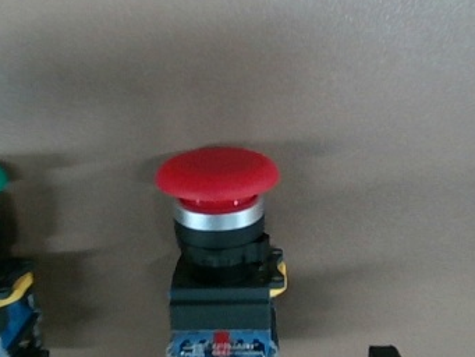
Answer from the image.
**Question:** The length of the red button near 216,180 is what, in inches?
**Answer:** about 1.5 inches

